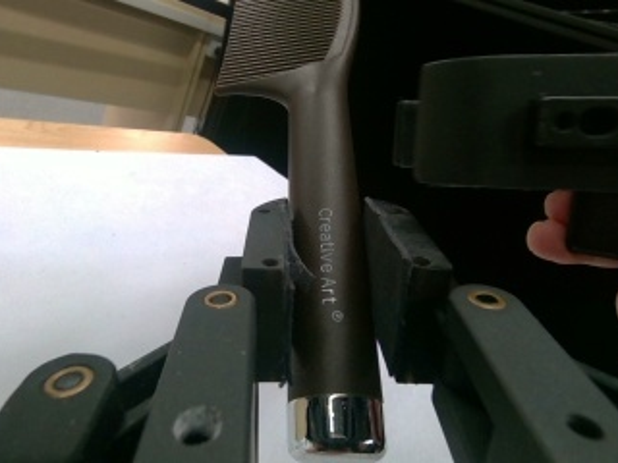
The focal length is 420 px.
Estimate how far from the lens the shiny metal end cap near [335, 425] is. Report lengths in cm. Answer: 7.5 centimetres
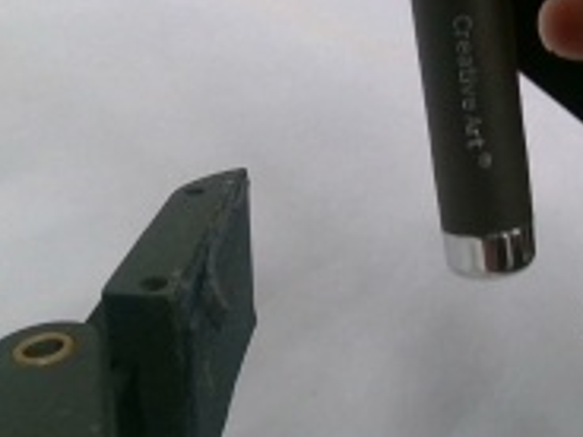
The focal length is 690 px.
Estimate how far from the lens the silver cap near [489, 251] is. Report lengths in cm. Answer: 13.1 centimetres
